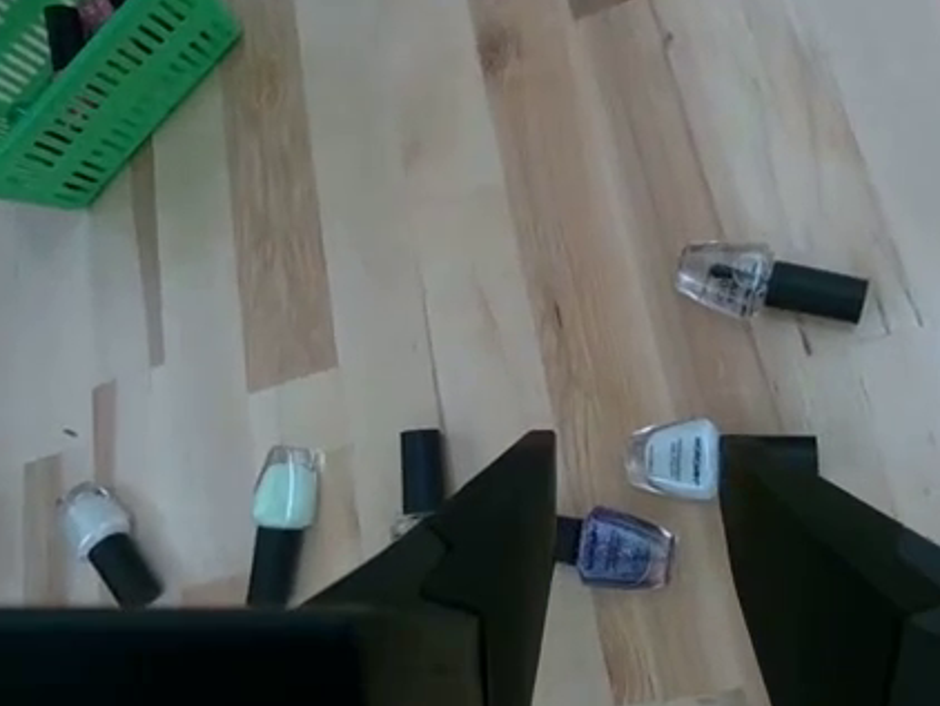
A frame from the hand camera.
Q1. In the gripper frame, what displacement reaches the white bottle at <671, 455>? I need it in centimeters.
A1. right: 2.2 cm, down: 6.4 cm, forward: 11.2 cm

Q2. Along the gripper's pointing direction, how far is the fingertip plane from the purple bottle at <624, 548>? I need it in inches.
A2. about 4.0 in

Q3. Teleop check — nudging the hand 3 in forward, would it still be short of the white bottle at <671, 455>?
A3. yes

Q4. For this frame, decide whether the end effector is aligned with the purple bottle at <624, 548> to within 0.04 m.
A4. no

